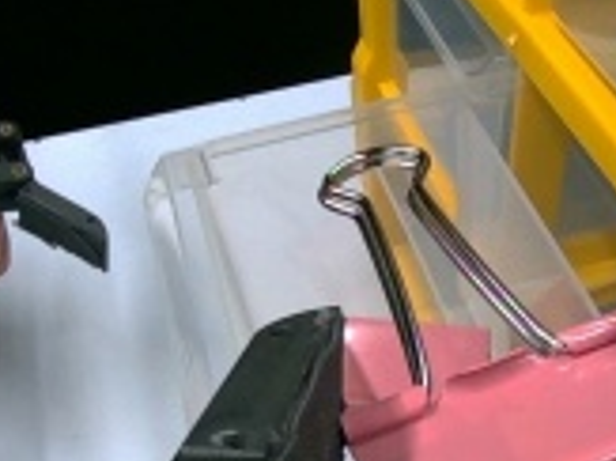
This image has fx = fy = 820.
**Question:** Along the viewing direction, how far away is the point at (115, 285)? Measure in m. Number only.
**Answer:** 0.451

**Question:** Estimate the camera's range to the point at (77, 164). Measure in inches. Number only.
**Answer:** 20.7

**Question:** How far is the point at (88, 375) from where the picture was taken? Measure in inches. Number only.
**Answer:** 16.1

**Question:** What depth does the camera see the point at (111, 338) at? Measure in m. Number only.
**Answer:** 0.426

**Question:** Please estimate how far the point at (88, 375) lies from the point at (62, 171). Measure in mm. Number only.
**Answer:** 157

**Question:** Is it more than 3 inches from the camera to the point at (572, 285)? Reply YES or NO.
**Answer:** YES

